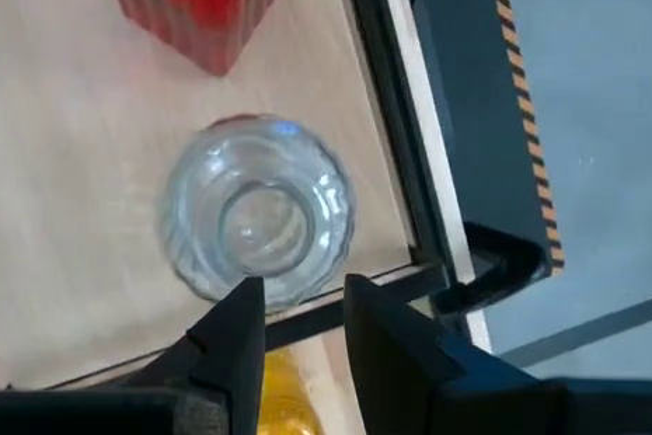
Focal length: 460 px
Does the red vase seen at column 199, row 3 fall short of being as far from the camera as the yellow vase seen at column 289, row 431?
=> yes
If this photo were flipped left-to-right, on which side would the red vase seen at column 199, row 3 appear, right or left?
=> right
